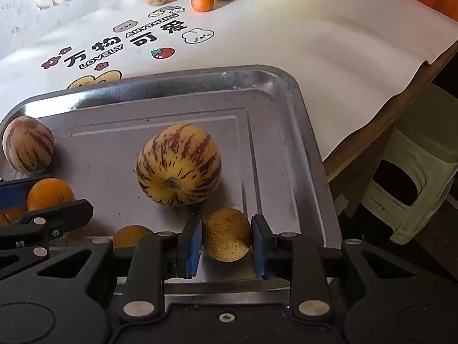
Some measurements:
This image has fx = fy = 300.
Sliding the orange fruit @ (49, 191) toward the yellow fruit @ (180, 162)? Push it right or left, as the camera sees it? Right.
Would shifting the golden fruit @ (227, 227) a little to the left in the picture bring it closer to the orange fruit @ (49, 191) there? Yes.
